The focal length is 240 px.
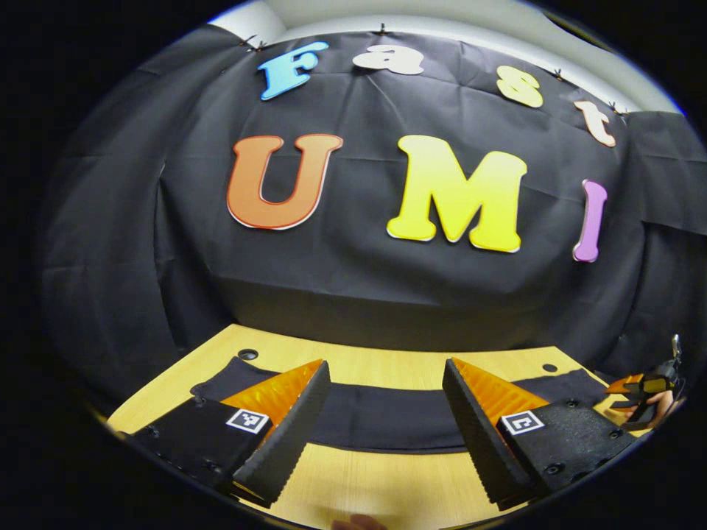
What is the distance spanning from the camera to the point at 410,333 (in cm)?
57.4

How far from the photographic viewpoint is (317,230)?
1.770 ft

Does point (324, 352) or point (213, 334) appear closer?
point (324, 352)

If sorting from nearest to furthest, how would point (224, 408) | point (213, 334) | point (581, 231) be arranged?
point (224, 408) → point (581, 231) → point (213, 334)

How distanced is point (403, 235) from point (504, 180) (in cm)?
31.0

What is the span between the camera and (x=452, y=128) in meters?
0.469

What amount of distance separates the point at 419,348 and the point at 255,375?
430 mm

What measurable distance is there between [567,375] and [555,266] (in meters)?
0.366

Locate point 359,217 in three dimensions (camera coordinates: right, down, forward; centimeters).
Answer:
(1.2, -12.2, 52.6)

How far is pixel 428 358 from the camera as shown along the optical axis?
559 mm

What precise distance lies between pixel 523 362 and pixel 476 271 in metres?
0.361

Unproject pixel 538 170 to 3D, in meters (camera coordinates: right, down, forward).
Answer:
(0.466, -0.292, 0.425)

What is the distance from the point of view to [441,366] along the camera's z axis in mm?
519

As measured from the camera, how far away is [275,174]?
53.8 cm

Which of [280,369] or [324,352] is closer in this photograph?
[280,369]

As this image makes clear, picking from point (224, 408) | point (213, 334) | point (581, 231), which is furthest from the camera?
point (213, 334)

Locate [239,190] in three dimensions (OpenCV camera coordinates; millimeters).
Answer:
(-312, -223, 551)

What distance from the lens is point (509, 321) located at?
1.743ft

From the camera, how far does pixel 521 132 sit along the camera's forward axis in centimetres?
41.9

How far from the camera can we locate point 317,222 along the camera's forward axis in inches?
21.14

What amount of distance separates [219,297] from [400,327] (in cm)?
53.4

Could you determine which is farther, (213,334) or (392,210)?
(213,334)

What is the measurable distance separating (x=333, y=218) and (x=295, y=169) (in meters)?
0.179
